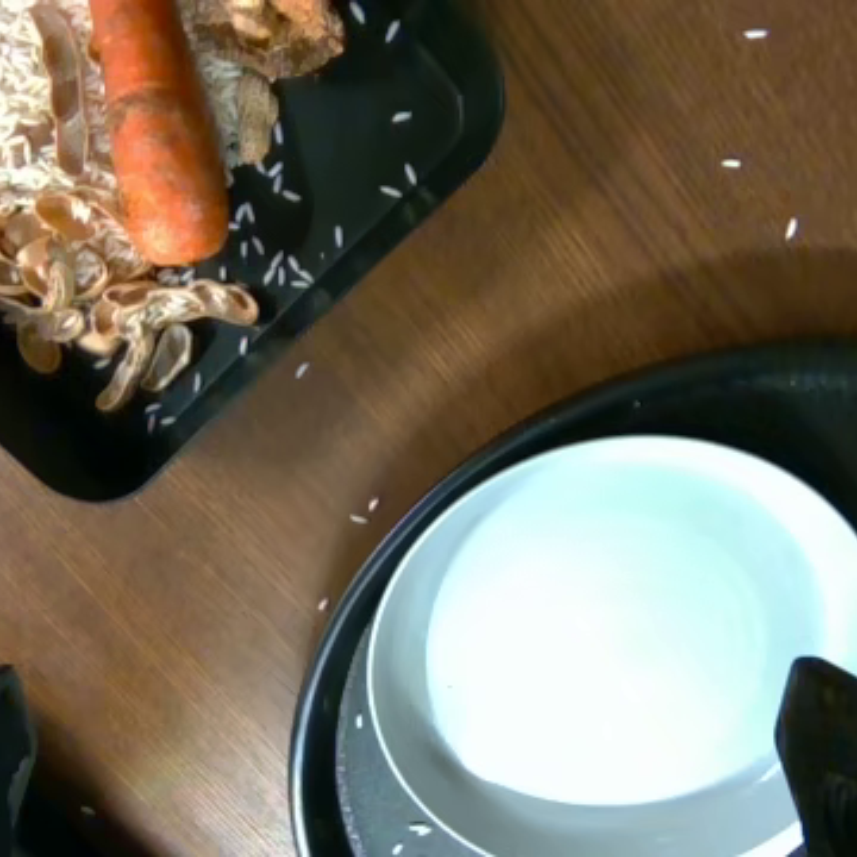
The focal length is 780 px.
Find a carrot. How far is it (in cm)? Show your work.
Position in the image: (167, 167)
Edge pixels: (111, 136), (210, 120)
Size in the image = sqrt((210 - 111)**2 + (136 - 120)**2) = 100 px
Actual size ~ 2.8 cm
Distance from the camera = focal length * actual size / size in the image = 780 * 2.8 / 100 = 21.8 cm
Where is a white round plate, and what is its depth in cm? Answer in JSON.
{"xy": [612, 596], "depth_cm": 28.8}
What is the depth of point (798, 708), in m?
0.092
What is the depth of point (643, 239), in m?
0.257
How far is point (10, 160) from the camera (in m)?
0.239
